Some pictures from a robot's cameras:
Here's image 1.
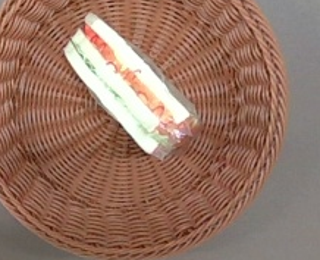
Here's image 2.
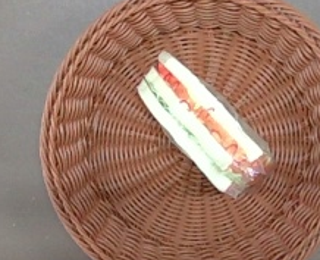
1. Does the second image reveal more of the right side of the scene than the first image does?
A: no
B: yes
A
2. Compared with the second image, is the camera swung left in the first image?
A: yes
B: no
B
